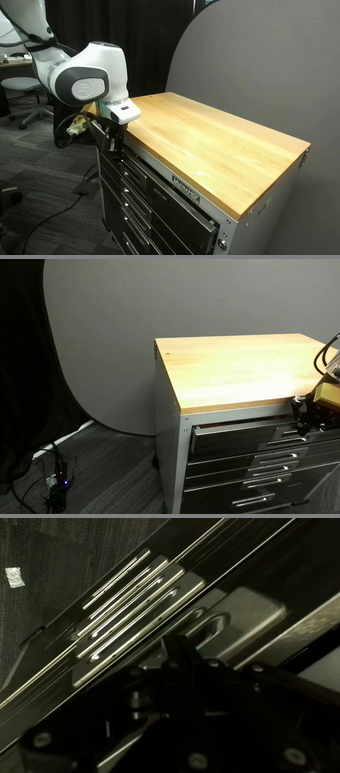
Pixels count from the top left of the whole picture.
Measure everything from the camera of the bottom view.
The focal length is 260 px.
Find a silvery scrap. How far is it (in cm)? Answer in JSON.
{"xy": [14, 577], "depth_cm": 94.5}
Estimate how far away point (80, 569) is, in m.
0.968
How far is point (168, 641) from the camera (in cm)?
16.9
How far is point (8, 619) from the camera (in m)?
1.011
